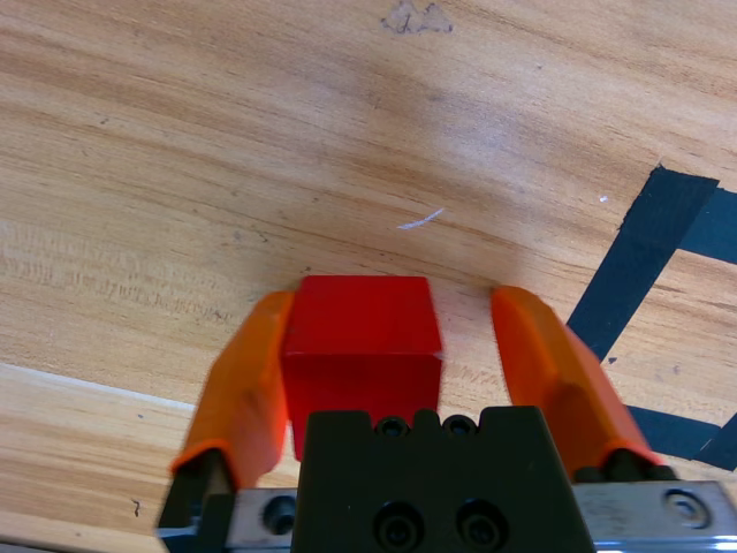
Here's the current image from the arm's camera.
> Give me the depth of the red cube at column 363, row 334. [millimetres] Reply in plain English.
Looks like 116 millimeters.
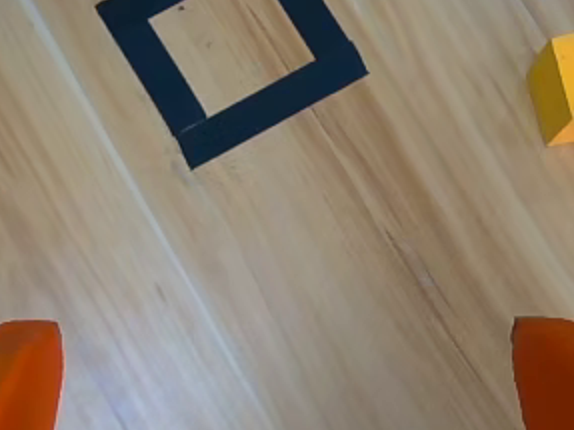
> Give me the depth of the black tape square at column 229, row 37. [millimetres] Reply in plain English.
Looks like 411 millimeters.
